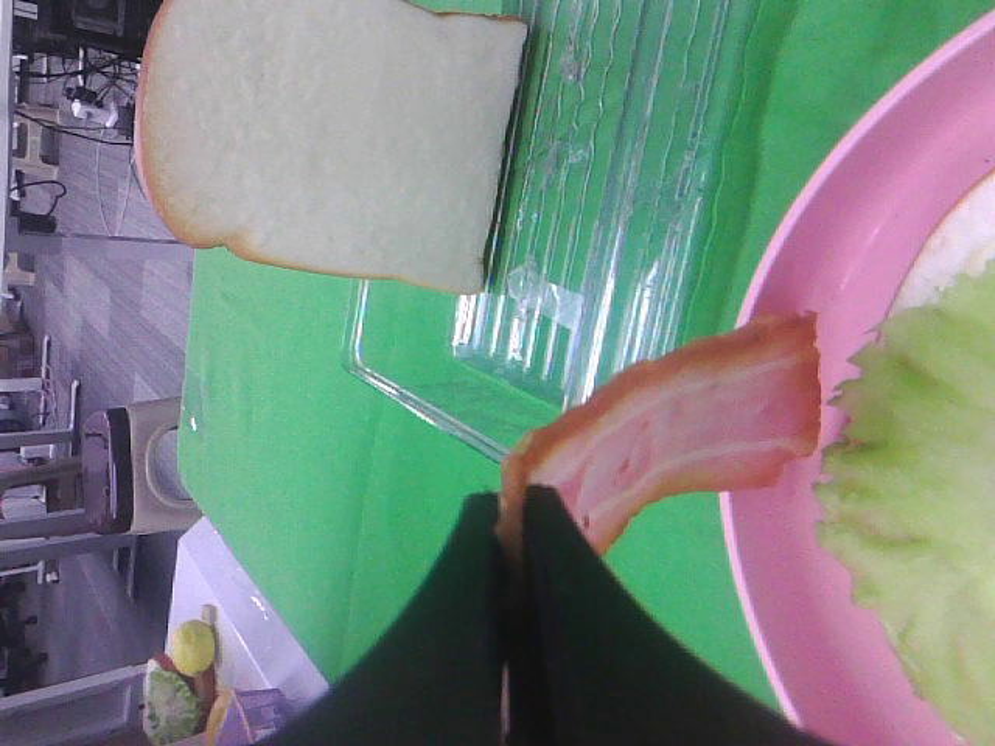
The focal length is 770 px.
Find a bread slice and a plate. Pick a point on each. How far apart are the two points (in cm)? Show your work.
Bread slice: pixel (322, 135), depth ≈ 26.8 cm
Plate: pixel (844, 247), depth ≈ 19.1 cm
Gap in the image plane ≈ 15.3 cm
Depth gap = 26.8 - 19.1 = 7.7 cm
Straight-line distance = √(gap in the image plane² + depth gap²) = √(15.3² + 7.7²) = 17.1 cm
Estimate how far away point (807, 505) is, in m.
0.19
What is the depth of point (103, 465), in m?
1.64
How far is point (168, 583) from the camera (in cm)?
253.8
